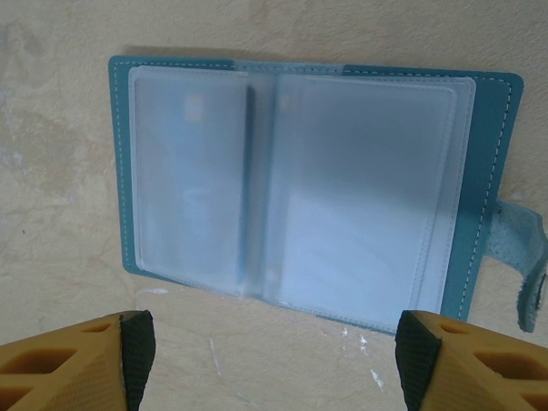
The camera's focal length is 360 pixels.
How far is the surface at (410, 166) from where the picture was taken (millimetres)?
Around 128 millimeters
Is the camera closer to the surface at (249, 163) than to the surface at (468, 103)?
Nope
Estimate the camera's range to the surface at (240, 16). In millimetres, please.
Around 140 millimeters
How far is it from the surface at (410, 166) over to the surface at (458, 265) (millimetres)?
Around 42 millimeters
What's the depth to the surface at (458, 265) (millimetres)?
Around 133 millimeters
